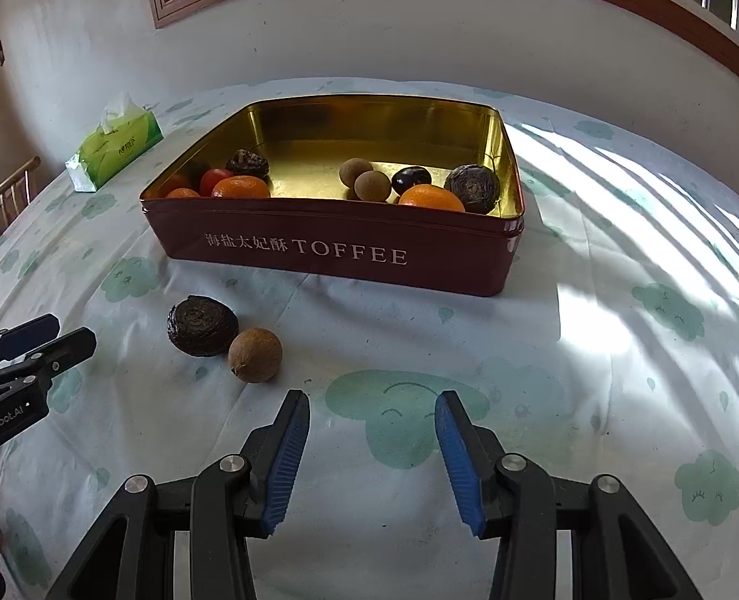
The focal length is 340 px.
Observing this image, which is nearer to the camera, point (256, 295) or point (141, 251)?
point (256, 295)

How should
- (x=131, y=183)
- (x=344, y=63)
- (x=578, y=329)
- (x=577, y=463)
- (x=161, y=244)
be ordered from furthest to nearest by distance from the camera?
(x=344, y=63)
(x=131, y=183)
(x=161, y=244)
(x=578, y=329)
(x=577, y=463)

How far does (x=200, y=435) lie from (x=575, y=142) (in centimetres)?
45.1

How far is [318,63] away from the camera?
0.572 metres

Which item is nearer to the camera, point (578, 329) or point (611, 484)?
point (611, 484)

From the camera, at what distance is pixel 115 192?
0.302m

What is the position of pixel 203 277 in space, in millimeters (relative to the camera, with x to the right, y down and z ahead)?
(-106, -15, 195)

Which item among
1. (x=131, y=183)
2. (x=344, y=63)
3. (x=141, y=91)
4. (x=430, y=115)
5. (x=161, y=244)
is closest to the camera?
(x=161, y=244)

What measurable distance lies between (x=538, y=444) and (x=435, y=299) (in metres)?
0.090

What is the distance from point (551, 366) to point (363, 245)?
0.364ft

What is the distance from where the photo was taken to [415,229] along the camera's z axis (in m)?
0.151

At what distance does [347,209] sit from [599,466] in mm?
166

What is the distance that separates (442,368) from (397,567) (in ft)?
0.293

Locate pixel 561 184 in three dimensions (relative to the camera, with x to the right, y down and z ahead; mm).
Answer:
(168, -103, 248)

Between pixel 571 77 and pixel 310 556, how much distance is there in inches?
27.65

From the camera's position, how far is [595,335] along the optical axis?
0.502 ft

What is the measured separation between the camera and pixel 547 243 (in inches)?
7.86

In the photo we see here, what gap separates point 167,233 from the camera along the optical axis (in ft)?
0.629

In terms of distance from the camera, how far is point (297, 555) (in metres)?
0.099

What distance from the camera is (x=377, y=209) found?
147 mm

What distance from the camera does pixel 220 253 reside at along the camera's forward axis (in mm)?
195

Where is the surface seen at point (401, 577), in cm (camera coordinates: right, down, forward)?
(1.2, 10.2, 9.2)

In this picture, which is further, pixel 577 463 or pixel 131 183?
pixel 131 183
